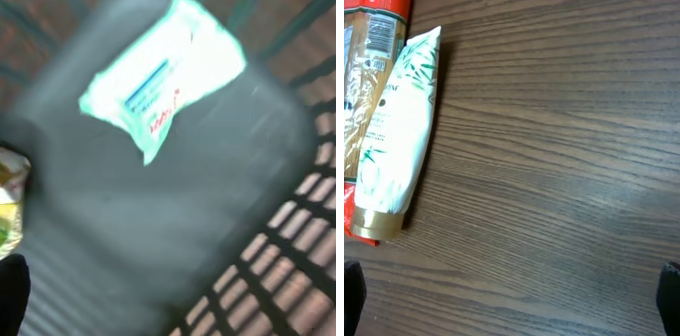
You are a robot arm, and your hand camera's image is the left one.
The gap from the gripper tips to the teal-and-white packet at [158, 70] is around 0.196 meters.
